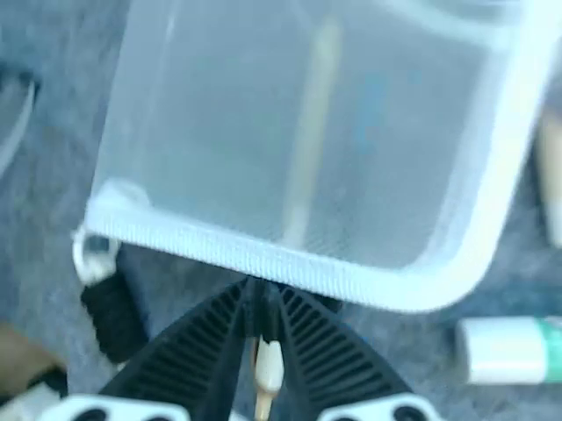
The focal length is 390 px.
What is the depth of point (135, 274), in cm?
16.0
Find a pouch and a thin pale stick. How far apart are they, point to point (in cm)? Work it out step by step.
Pouch: at (307, 148), depth ≈ 14.6 cm
Thin pale stick: at (268, 368), depth ≈ 13.4 cm
Difference in the image plane ≈ 7.8 cm
Depth difference = 14.6 - 13.4 = 1.2 cm
Straight-line distance = √(difference in the image plane² + depth difference²) = √(7.8² + 1.2²) = 7.9 cm
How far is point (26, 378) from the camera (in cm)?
17.1
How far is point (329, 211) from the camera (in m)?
0.145
